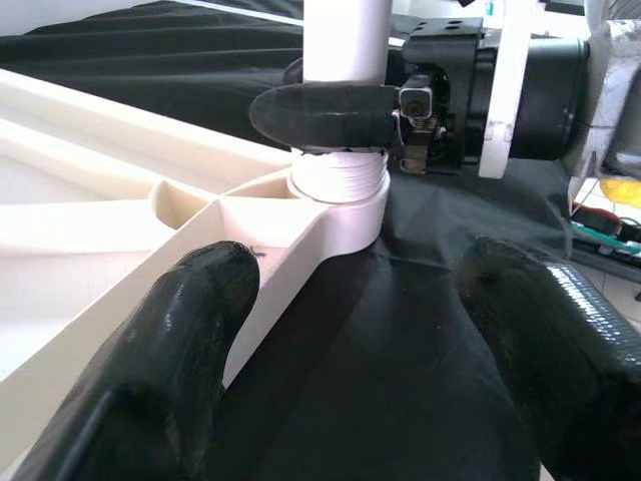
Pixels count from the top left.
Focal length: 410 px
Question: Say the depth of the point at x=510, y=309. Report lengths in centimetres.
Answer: 7.6 centimetres from the camera.

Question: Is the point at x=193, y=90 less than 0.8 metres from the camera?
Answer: yes

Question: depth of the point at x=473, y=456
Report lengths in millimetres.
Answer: Roughly 158 millimetres.

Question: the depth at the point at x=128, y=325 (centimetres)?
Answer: About 6.5 centimetres.

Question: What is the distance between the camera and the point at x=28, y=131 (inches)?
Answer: Estimated at 10.5 inches.

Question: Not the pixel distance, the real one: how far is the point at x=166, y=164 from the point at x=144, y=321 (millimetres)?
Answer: Roughly 224 millimetres.

